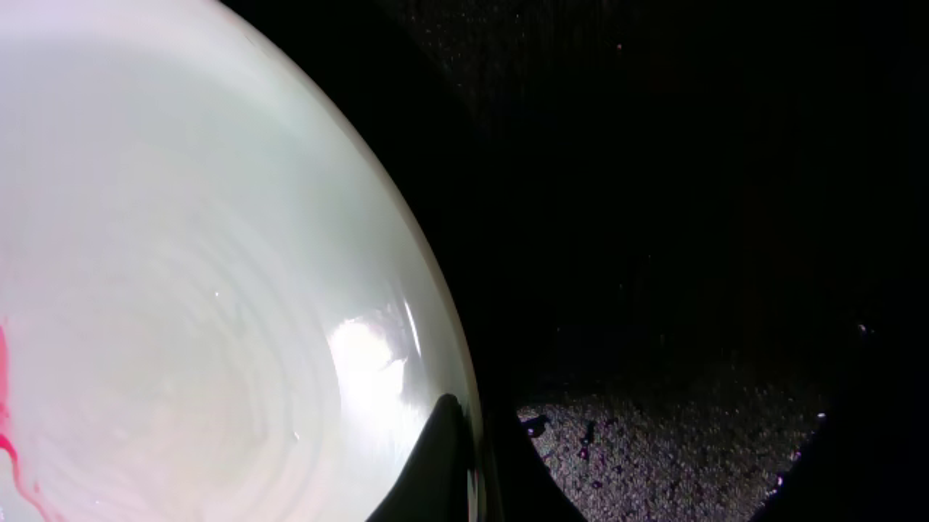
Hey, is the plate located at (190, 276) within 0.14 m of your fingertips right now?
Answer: Yes.
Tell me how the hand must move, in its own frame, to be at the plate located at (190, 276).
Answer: Left: 0.063 m, up: 0.022 m, forward: 0.026 m.
